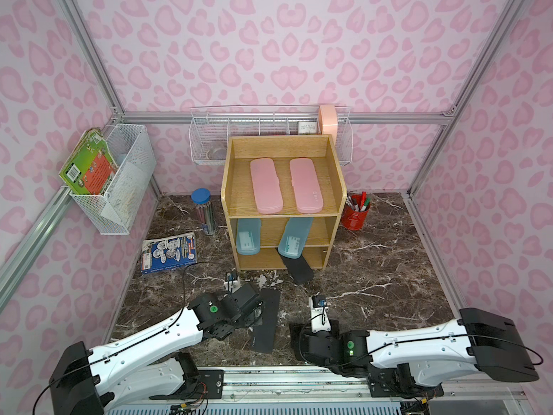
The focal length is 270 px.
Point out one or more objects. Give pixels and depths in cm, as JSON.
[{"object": "red pen cup", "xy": [354, 211], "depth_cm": 103.3}, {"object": "wooden three-tier shelf", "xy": [284, 197], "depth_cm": 77.7}]
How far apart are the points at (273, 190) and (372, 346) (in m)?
0.454
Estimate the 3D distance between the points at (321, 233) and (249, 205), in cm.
27.5
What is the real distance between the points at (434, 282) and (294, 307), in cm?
51.3
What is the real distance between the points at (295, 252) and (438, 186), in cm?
71.9
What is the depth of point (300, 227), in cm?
88.3
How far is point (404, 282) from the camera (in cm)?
94.9
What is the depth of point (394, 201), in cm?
120.4
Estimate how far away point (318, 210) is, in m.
0.738
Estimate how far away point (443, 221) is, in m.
1.080
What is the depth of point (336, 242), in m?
1.062
